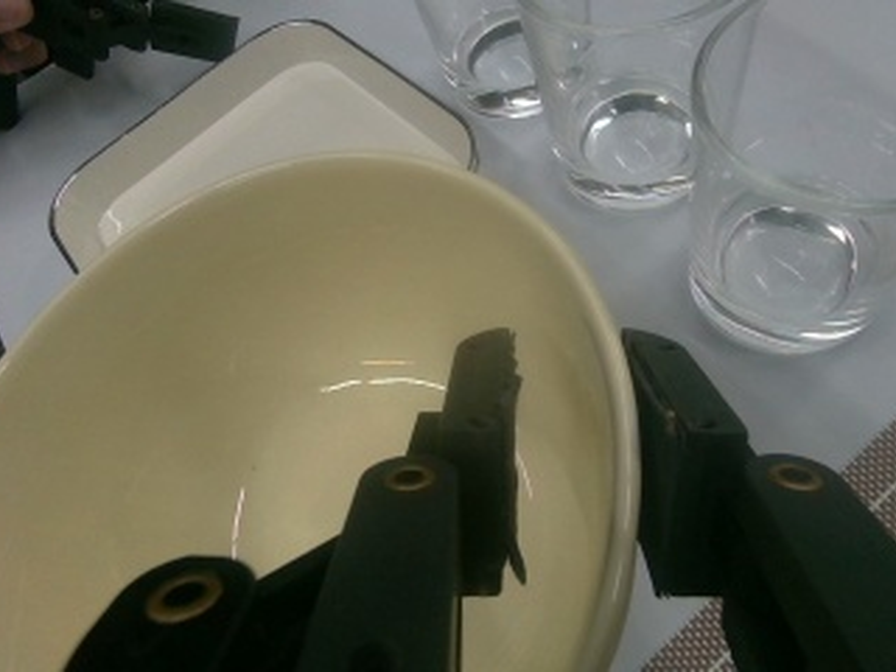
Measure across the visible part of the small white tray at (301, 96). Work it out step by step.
Physical size ≈ 15.9 cm
Edge pixels: (72, 176), (413, 86)
Apparent size = √((413 − 72)² + (176 − 86)²) = 353 px
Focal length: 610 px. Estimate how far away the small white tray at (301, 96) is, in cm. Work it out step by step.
Distance = focal length × physical size ÷ apparent size = 610 × 15.9 ÷ 353 = 27.5 cm
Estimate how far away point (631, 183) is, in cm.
21.8
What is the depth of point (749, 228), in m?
0.148
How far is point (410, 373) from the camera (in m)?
0.154
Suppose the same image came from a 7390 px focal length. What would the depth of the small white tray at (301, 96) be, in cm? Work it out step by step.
Distance = focal length × physical size ÷ apparent size = 7390 × 15.9 ÷ 353 = 332.9 cm
